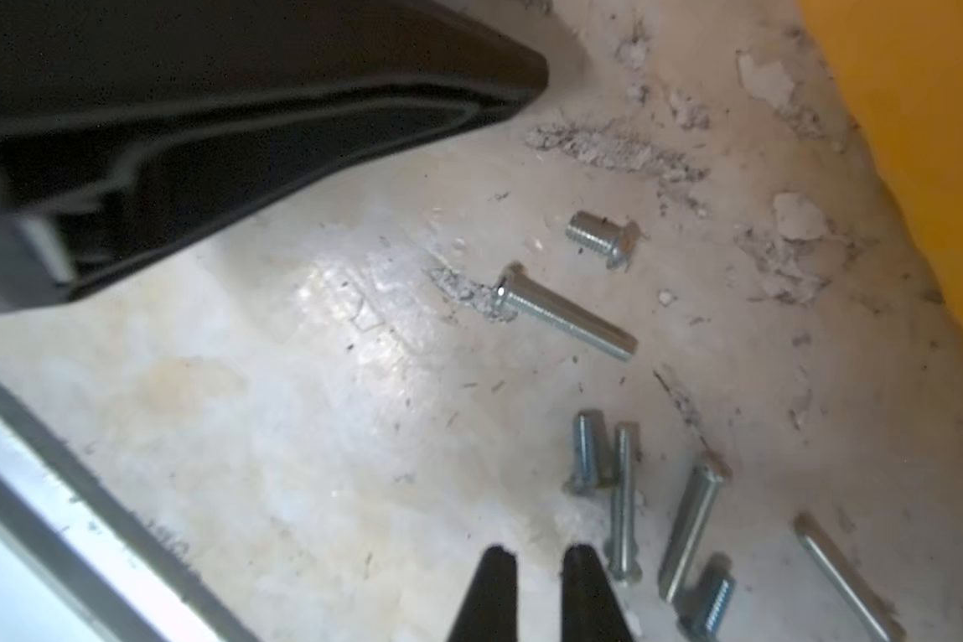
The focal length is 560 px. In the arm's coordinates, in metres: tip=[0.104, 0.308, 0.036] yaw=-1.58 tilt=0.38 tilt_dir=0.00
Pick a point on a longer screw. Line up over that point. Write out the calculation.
Longer screw: at (712, 475)
Going straight down, the gripper lands at: (509, 488)
Error right in the picture ≈ 0.044 m
Error up in the picture ≈ 0.005 m
Picture right, in the arm's axes = (cos(yaw), sin(yaw)) = (cos(-1.58), sin(-1.58)) = (-0.009, -1.000)
Picture up, in the arm's axes = (-sin(yaw), cos(yaw)) = (1.000, -0.009)
Move = error right × picture right + error up × picture up = 0.044 × (-0.009, -1.000) + 0.005 × (1.000, -0.009) = (0.005, -0.044) m
Goal = tip + move = (0.104, 0.308) + (0.005, -0.044) = (0.109, 0.264) m
Length of the move = √(0.005² + (-0.044)²) = 0.044 m
Lined up to begin with (within 0.02 m)? 0.044 ≥ 0.02, so no
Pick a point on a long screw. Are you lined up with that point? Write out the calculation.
Long screw: at (836, 566)
Going straight down, the gripper lands at: (509, 488)
Error right in the picture ≈ 0.074 m
Error up in the picture ≈ -0.016 m
Picture right, in the arm's axes = (cos(yaw), sin(yaw)) = (cos(-1.58), sin(-1.58)) = (-0.009, -1.000)
Picture up, in the arm's axes = (-sin(yaw), cos(yaw)) = (1.000, -0.009)
Move = error right × picture right + error up × picture up = 0.074 × (-0.009, -1.000) + (-0.016) × (1.000, -0.009) = (-0.017, -0.074) m
Goal = tip + move = (0.104, 0.308) + (-0.017, -0.074) = (0.087, 0.234) m
Length of the move = √((-0.017)² + (-0.074)²) = 0.076 m
Lined up (within 0.02 m)? 0.076 ≥ 0.02, so no
